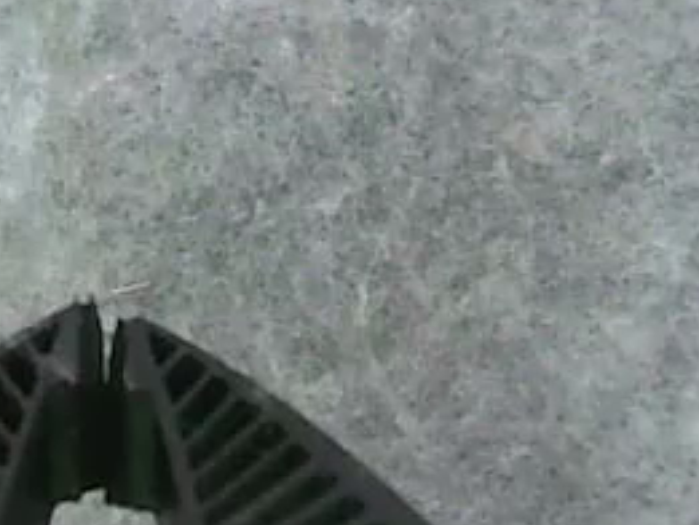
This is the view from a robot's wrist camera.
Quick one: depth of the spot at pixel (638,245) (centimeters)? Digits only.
17.4
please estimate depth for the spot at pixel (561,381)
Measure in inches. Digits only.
6.7
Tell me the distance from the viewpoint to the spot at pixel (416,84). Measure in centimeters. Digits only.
17.3
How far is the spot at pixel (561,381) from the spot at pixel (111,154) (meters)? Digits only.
0.068
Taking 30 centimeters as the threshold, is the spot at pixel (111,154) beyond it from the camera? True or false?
False.
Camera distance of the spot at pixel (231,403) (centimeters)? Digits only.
11.6
